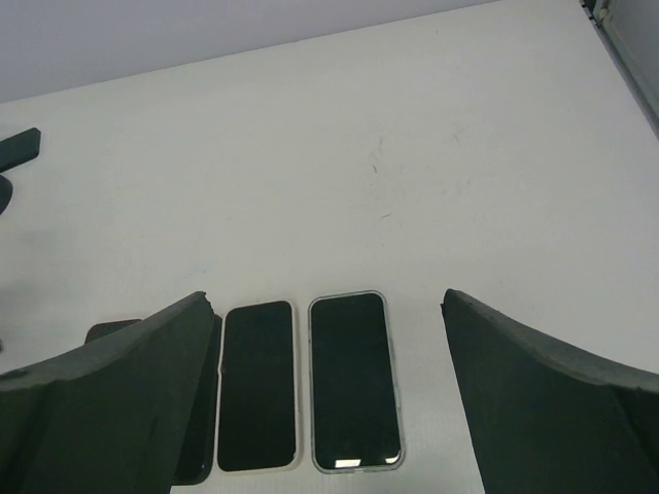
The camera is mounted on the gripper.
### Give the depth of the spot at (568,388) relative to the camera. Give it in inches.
2.8 inches

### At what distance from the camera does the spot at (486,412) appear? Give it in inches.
4.3 inches

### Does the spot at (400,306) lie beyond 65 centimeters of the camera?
No

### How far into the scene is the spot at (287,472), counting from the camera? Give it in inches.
12.7 inches

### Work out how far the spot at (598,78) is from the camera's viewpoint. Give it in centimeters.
46.3 centimeters

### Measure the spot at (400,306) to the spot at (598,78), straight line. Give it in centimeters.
36.4 centimeters

